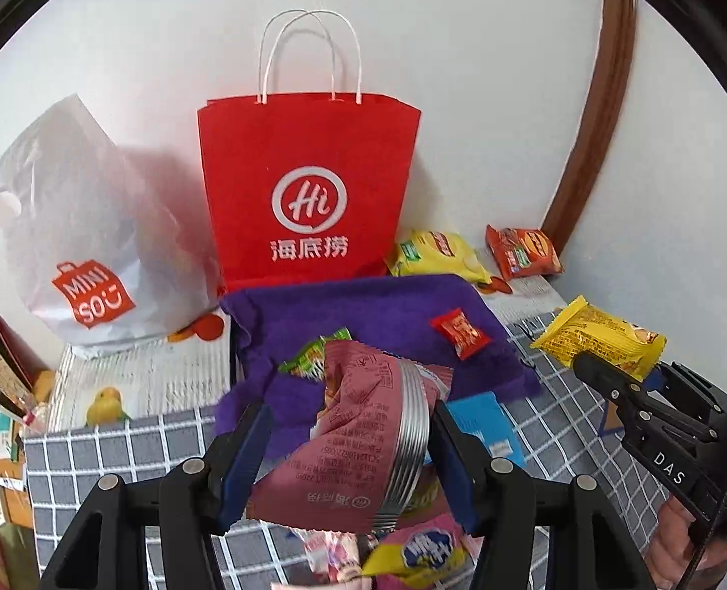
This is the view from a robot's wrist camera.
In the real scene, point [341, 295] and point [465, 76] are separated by 393 mm, point to point.
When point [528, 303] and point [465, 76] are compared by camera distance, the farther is point [528, 303].
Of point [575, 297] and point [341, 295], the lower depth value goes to point [341, 295].
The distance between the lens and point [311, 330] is 388 mm.
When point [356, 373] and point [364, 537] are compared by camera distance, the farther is point [364, 537].
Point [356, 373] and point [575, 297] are 725 mm apart.
